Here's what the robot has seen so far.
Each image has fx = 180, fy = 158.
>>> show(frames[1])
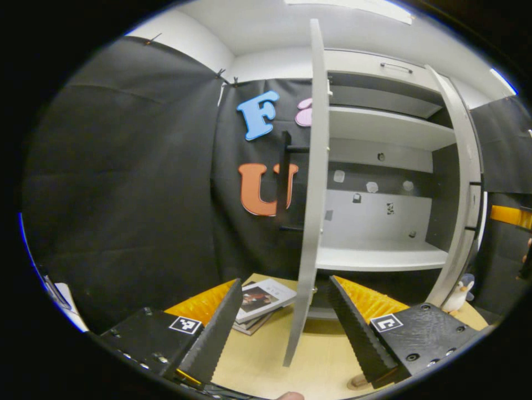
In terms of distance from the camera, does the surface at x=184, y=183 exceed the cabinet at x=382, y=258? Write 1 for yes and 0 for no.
1
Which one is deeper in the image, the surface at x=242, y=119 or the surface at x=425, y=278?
The surface at x=242, y=119.
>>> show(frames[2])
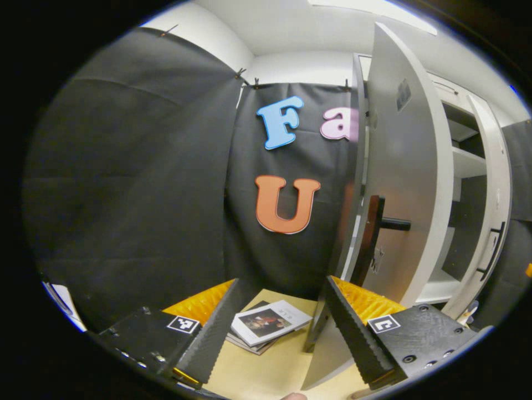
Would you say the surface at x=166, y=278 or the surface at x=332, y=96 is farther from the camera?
The surface at x=332, y=96.
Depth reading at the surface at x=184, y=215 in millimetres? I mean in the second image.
699 mm.
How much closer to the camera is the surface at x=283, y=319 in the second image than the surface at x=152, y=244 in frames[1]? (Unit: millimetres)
154 mm.
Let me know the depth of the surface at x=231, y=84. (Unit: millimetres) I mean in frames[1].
989 mm.
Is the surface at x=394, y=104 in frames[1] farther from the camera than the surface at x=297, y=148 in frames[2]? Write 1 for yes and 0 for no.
0
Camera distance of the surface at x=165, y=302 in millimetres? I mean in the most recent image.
586 mm.
